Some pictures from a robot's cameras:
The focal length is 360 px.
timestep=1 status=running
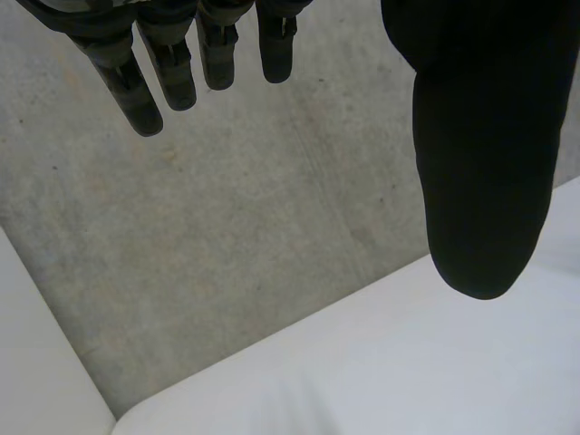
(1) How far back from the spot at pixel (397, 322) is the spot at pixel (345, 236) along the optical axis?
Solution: Close to 4.9 inches.
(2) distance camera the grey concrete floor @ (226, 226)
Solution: Close to 27.4 inches.
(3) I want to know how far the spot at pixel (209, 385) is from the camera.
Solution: Depth: 25.5 inches.
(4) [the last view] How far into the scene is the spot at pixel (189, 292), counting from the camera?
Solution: Its depth is about 27.4 inches.
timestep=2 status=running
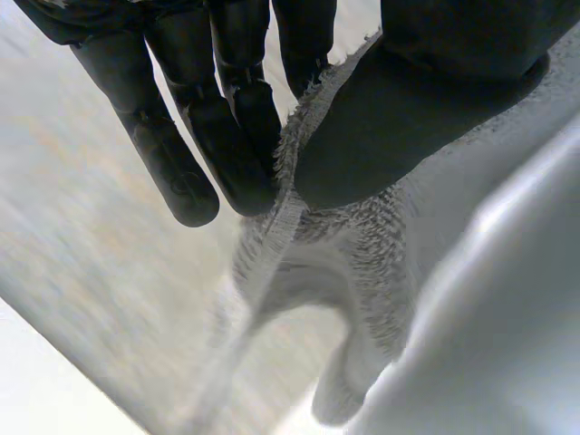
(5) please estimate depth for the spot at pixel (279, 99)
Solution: 23.7 inches.
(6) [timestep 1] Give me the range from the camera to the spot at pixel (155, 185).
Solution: Roughly 26.3 inches from the viewpoint.
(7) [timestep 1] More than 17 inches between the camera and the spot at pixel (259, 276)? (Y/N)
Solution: Y
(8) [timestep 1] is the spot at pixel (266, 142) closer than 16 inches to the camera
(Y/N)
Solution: N
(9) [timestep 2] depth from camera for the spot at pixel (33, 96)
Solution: Roughly 22.7 inches.
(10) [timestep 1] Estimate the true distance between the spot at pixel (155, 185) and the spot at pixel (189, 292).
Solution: It comes to 8.5 inches.
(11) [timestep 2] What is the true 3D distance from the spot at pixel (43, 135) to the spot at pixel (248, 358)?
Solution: Straight line: 19.4 inches.
